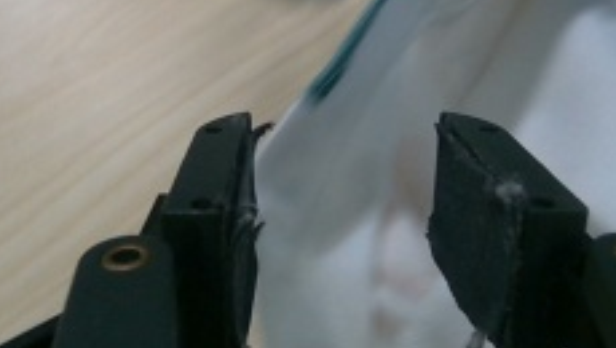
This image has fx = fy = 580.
(1) Which is nearer to the camera, would you say: the spot at (x=606, y=183) or the spot at (x=245, y=6)?
Solution: spot at (x=606, y=183)
(2) Report the depth value at the spot at (x=191, y=14). (Unit: centimeters) Just the number.
Solution: 27.4
(3) Depth to the spot at (x=287, y=46), please. (Unit: centimeters) Just the number.
Solution: 25.4
